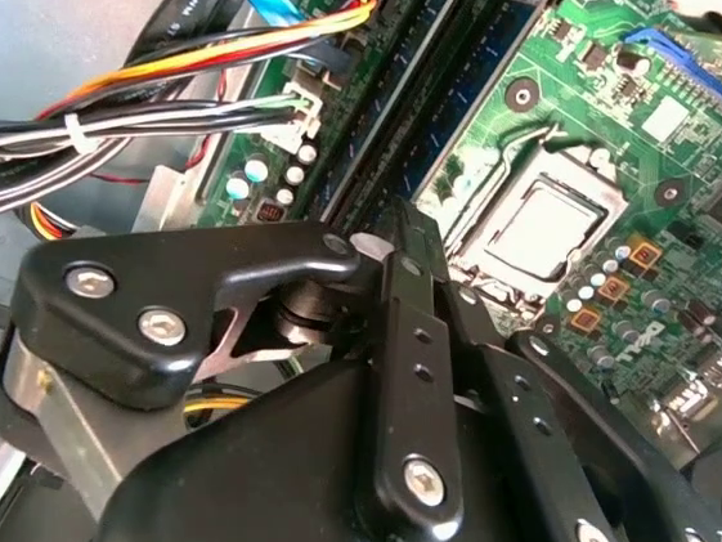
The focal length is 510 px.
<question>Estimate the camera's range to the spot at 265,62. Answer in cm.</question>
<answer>Its depth is about 16.6 cm.</answer>
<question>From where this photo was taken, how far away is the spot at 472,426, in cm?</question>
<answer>About 8.9 cm.</answer>
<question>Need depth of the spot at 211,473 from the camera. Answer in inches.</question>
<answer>Close to 2.4 in.</answer>
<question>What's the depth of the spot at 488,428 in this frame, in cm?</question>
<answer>Roughly 8.9 cm.</answer>
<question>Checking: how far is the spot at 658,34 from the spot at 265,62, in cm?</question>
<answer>Just about 12.3 cm.</answer>
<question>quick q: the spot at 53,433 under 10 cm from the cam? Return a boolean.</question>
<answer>True</answer>
